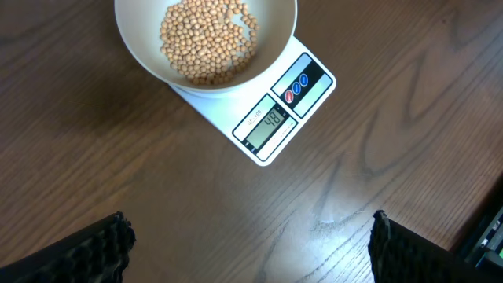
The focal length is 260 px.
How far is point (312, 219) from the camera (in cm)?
33.1
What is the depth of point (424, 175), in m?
0.35
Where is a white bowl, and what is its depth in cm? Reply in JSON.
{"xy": [140, 15], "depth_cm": 25.4}
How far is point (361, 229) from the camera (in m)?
0.34
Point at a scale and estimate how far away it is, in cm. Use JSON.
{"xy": [261, 116], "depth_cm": 31.4}
